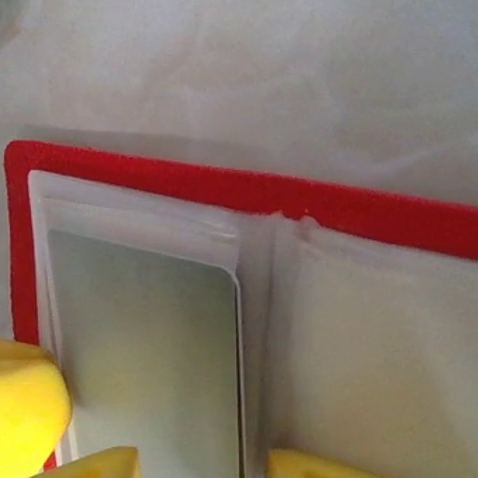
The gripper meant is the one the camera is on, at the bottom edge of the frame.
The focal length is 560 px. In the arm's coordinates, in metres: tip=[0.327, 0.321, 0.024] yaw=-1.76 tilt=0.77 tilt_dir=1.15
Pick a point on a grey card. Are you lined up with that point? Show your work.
Grey card: pixel (146, 346)
Where the gripper would land, going straight down: (234, 454)
Gap right in the picture ≈ -0.022 m
Gap up in the picture ≈ 0.015 m
Picture right, in the arm's axes = (cos(yaw), sin(yaw)) = (cos(-1.76), sin(-1.76)) = (-0.188, -0.982)
Picture up, in the arm's axes = (-sin(yaw), cos(yaw)) = (0.982, -0.188)
Move = gap right × picture right + gap up × picture up = -0.022 × (-0.188, -0.982) + 0.015 × (0.982, -0.188) = (0.019, 0.019) m
Target = tip + move = (0.327, 0.321) + (0.019, 0.019) = (0.346, 0.340) m
Length of the move = √(0.019² + 0.019²) = 0.027 m
Lined up (within 0.02 m)? 0.027 ≥ 0.02, so no
